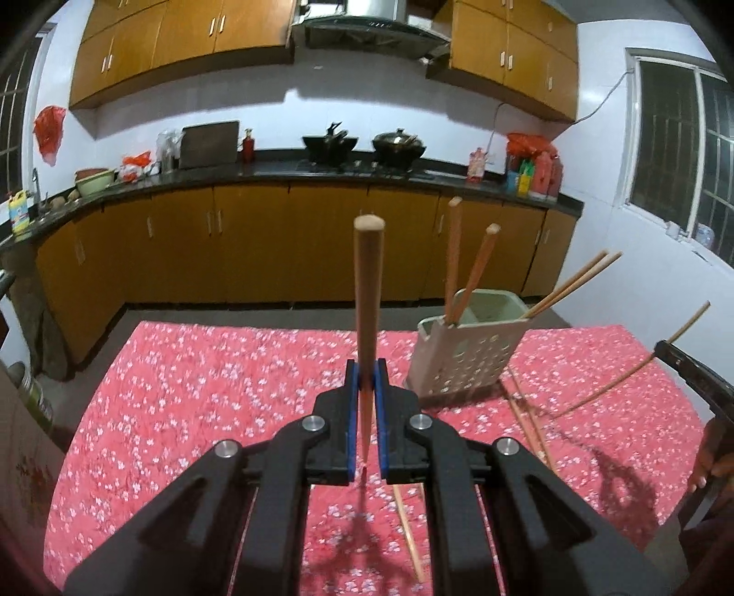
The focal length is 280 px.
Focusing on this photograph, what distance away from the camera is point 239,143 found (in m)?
1.48

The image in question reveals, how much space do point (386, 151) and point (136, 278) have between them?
163.6 centimetres

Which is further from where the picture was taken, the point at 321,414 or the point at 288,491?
the point at 321,414

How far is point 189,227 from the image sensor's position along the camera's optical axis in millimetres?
1189

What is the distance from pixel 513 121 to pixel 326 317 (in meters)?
2.02

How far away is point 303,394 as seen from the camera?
0.34 metres

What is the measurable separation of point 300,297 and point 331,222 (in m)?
0.46

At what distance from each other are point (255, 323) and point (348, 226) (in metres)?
0.70

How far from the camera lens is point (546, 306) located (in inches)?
10.57

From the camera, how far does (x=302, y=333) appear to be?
445 millimetres

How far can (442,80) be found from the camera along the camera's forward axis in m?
1.42

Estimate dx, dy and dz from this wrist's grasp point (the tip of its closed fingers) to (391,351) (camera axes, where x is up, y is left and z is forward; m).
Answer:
(-0.047, -0.039, 0.304)

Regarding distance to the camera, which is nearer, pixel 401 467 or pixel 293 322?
pixel 401 467

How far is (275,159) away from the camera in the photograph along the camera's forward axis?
5.167ft

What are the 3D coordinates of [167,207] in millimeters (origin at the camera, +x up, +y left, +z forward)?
(461, 997, 1103)

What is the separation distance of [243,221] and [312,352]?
107.6cm

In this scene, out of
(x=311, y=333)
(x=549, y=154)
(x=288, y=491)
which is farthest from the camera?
(x=549, y=154)

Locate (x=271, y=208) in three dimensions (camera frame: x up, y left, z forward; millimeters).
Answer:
(429, 448, 1238)

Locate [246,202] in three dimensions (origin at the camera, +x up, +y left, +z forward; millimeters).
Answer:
(456, 565, 1197)

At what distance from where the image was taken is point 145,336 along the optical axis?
14.76 inches

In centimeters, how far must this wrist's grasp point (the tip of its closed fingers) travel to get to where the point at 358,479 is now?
19.6

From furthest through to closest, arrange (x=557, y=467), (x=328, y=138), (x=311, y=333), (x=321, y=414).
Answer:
(x=328, y=138), (x=311, y=333), (x=557, y=467), (x=321, y=414)

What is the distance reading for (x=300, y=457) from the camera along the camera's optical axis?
0.06 m

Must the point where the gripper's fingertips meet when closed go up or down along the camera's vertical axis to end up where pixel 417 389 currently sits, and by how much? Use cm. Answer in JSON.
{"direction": "down", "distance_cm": 7.7}

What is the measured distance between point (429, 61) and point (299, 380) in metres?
2.01

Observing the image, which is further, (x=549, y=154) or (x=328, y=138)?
(x=549, y=154)

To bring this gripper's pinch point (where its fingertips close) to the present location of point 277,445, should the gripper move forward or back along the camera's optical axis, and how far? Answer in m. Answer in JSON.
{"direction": "back", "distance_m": 0.064}
